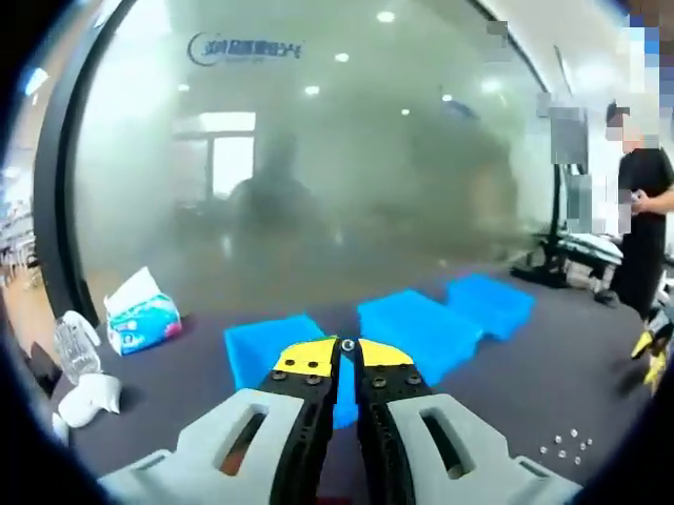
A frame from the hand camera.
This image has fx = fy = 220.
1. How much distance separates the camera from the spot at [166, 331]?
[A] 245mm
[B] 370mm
A
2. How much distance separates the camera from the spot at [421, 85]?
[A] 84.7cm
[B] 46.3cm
B
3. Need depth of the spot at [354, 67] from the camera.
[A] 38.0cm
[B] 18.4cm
A
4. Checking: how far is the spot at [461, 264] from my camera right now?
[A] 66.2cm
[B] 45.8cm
A
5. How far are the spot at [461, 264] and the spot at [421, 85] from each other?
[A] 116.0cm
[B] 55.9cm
B
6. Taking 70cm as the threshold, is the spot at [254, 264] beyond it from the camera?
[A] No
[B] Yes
A
